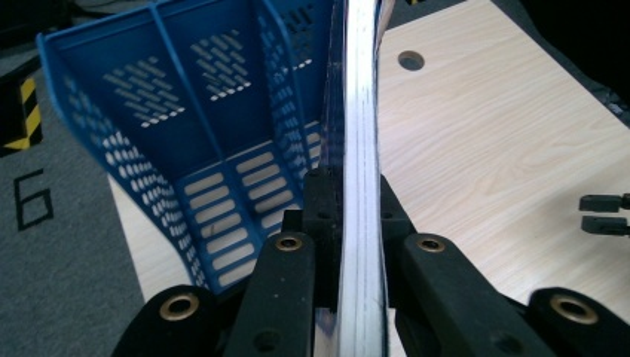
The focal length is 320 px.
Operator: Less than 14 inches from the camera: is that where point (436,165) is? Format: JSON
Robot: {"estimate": false}
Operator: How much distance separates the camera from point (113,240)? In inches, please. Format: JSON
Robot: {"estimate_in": 42.1}
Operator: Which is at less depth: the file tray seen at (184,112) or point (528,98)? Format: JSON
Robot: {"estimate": "file tray seen at (184,112)"}
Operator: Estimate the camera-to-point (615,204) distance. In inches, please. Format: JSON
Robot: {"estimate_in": 15.9}
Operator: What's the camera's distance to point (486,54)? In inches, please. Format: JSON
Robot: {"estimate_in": 24.1}
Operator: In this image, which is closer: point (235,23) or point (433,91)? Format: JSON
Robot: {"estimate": "point (235,23)"}
